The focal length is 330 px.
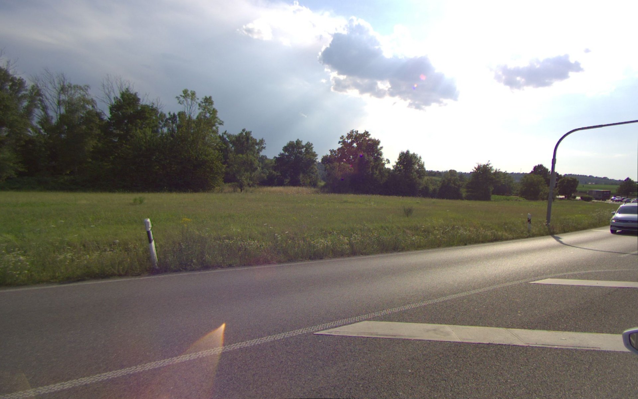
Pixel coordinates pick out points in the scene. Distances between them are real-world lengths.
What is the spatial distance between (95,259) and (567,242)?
590 inches

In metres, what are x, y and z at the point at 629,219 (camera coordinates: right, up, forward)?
(17.05, -0.92, 18.09)

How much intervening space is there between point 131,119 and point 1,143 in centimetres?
2157

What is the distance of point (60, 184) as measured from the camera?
1395 inches

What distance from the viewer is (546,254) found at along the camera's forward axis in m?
9.53

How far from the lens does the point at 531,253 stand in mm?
9864

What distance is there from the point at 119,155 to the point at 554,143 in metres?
47.2

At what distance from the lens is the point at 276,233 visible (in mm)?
8825

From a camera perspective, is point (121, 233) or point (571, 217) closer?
point (121, 233)

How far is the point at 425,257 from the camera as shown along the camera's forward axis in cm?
886

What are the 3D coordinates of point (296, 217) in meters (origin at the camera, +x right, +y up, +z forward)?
(-0.96, -0.57, 12.67)

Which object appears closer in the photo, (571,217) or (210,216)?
(210,216)

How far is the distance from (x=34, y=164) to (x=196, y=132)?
23500 mm

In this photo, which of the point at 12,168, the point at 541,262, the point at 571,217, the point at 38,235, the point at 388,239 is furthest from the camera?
the point at 12,168

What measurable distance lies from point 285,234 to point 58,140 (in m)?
44.6

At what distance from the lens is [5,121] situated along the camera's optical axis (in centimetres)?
3699

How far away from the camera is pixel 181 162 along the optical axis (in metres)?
42.3

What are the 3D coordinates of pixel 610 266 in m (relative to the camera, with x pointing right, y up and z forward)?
(6.84, -1.48, 7.74)

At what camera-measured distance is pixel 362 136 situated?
7732cm

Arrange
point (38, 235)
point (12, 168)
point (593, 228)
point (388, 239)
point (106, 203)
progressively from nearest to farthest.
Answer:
point (38, 235) → point (388, 239) → point (106, 203) → point (593, 228) → point (12, 168)

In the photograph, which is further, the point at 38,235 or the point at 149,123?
the point at 149,123

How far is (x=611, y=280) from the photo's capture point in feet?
21.1

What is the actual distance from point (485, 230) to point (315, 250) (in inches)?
339
